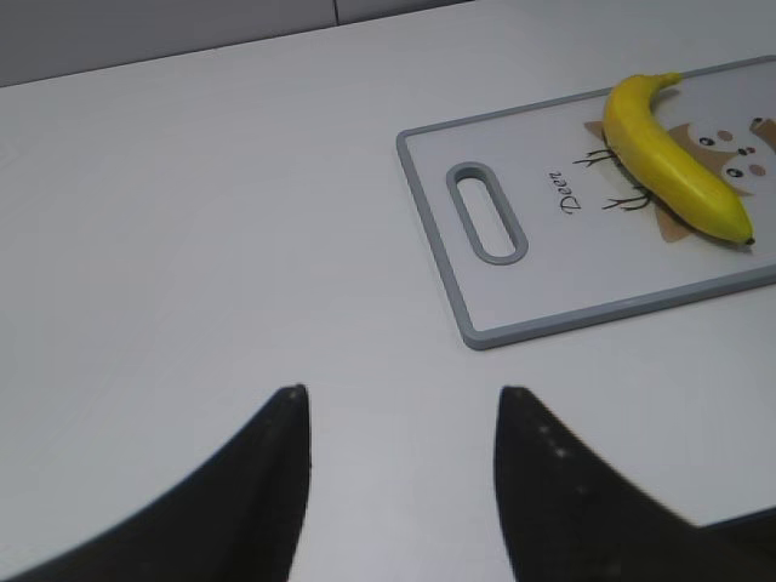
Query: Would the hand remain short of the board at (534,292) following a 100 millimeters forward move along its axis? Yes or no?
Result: Yes
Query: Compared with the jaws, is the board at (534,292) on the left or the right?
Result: Right
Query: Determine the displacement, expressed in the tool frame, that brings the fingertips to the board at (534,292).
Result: Right by 93 millimeters, down by 81 millimeters, forward by 272 millimeters
